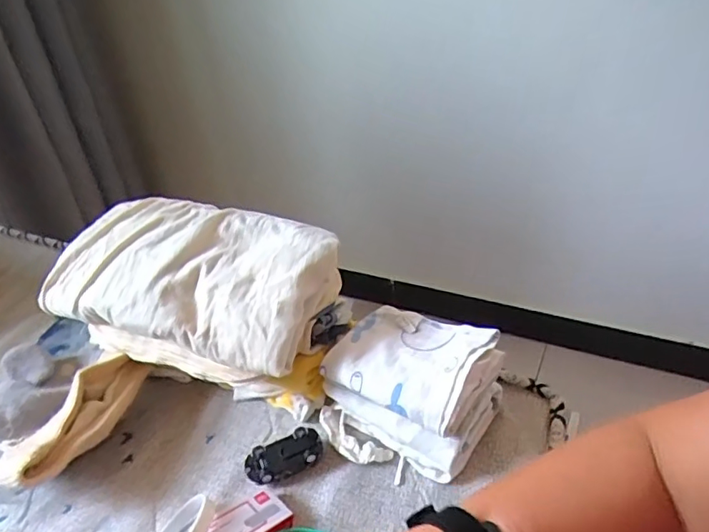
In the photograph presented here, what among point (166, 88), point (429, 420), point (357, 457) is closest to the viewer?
point (429, 420)

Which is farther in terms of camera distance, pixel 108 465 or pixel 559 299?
pixel 559 299

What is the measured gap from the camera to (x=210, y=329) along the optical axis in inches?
17.83

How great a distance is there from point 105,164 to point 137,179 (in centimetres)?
15.1

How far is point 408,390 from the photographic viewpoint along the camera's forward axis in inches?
16.32

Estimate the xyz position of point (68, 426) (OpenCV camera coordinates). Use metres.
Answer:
(-0.242, 0.136, 0.461)

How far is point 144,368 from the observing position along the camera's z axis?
1.648 feet

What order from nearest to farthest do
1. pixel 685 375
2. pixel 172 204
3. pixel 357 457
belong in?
pixel 357 457
pixel 172 204
pixel 685 375

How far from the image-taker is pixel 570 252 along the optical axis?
93.9 cm

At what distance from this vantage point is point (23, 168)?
1122 millimetres

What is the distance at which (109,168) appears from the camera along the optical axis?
136.7cm

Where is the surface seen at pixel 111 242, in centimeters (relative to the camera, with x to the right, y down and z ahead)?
(-22.9, -2.3, 51.4)

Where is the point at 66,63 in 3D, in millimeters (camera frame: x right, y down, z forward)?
(-622, -436, 1175)

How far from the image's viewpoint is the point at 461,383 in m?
0.404

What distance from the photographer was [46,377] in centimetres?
53.0

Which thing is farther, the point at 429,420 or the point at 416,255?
the point at 416,255

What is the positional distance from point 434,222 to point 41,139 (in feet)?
2.734

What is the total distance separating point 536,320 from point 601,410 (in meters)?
0.227

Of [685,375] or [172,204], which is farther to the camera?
[685,375]

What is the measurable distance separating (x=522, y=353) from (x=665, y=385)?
10.94 inches

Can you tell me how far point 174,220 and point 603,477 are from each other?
16.10 inches

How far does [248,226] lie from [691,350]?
92.8 cm

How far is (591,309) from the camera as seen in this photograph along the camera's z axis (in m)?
1.061
